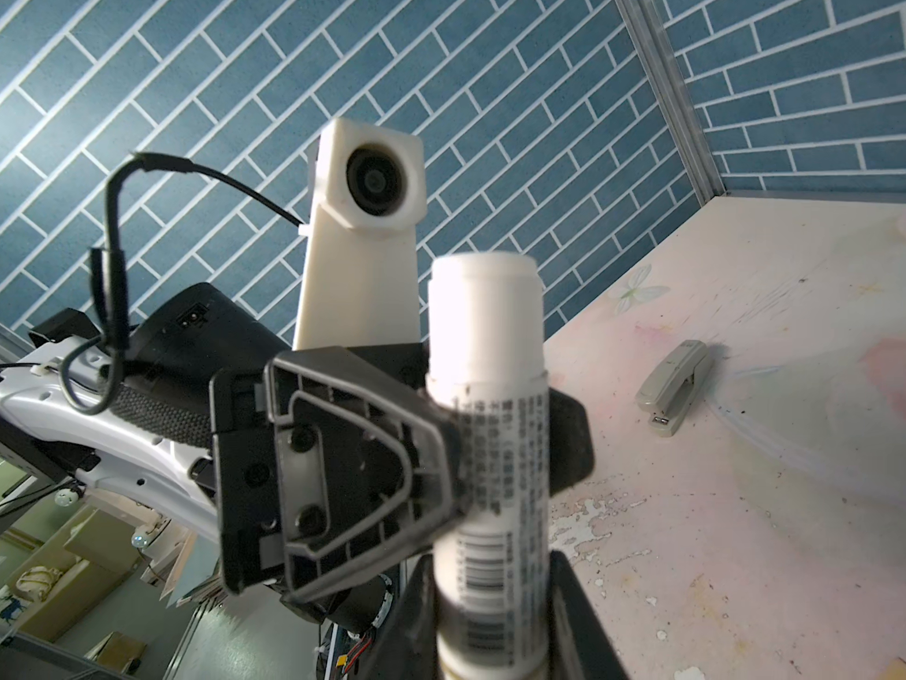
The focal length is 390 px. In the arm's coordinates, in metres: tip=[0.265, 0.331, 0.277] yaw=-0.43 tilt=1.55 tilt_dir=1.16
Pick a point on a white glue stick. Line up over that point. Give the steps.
White glue stick: pixel (487, 374)
Spot straight below the gripper: below the picture
Error right in the picture ≈ 0.032 m
Error up in the picture ≈ -0.003 m
Picture right, in the arm's axes = (cos(yaw), sin(yaw)) = (cos(-0.43), sin(-0.43)) = (0.909, -0.417)
Picture up, in the arm's axes = (-sin(yaw), cos(yaw)) = (0.417, 0.909)
Move = error right · picture right + error up · picture up = 0.032 · (0.909, -0.417) + (-0.003) · (0.417, 0.909) = (0.028, -0.016) m
Target = tip + move = (0.265, 0.331) + (0.028, -0.016) = (0.293, 0.315) m
Distance to move = √(0.028² + (-0.016)²) = 0.032 m
Lined up to begin with (within 0.02 m)? 0.032 ≥ 0.02, so no
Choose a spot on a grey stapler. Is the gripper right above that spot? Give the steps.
Grey stapler: pixel (668, 392)
Spot straight below the gripper: below the picture
Error right in the picture ≈ 0.075 m
Error up in the picture ≈ 0.273 m
Picture right, in the arm's axes = (cos(yaw), sin(yaw)) = (cos(-0.43), sin(-0.43)) = (0.909, -0.417)
Picture up, in the arm's axes = (-sin(yaw), cos(yaw)) = (0.417, 0.909)
Move = error right · picture right + error up · picture up = 0.075 · (0.909, -0.417) + 0.273 · (0.417, 0.909) = (0.182, 0.217) m
Target = tip + move = (0.265, 0.331) + (0.182, 0.217) = (0.447, 0.548) m
Distance to move = √(0.182² + 0.217²) = 0.283 m
Lined up (within 0.02 m)? 0.283 ≥ 0.02, so no
